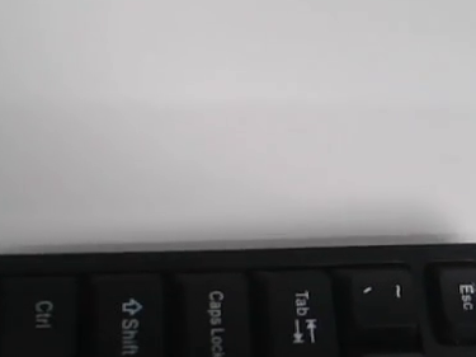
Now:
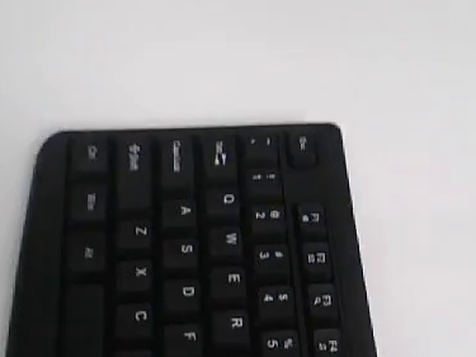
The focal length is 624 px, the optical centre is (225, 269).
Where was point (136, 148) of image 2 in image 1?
[134, 306]
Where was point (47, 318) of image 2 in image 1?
out of view
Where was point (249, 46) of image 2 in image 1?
[332, 64]
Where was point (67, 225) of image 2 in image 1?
out of view
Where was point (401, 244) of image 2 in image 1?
out of view
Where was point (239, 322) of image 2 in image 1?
out of view
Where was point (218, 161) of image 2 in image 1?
[302, 339]
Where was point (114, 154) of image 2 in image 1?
[91, 315]
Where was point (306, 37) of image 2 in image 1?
[431, 47]
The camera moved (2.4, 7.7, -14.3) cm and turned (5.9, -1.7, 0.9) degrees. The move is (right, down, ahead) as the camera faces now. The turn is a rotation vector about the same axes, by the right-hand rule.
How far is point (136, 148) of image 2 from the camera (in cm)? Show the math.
Same point in image 1: (134, 306)
Lens distortion: small
Without the rotation = (134, 306) rotated by (-5.9, 1.7, -0.9) degrees = (153, 372)
Shift in y = 372 - 148 = 224 px
Pixels from centre = 372 - 269 = 103 px
Depth = (focal length · move down - pixels from centre · move ahead) / shift = (624 · 7.7 - 103 · (-14.3)) / 224 = (4804.8 - (-1472.9)) / 224 = 6277.7 / 224 = 28.0 cm
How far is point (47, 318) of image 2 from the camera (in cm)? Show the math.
Same point in image 1: out of view, so can't triangulate
Depth ≈ 25.0 cm
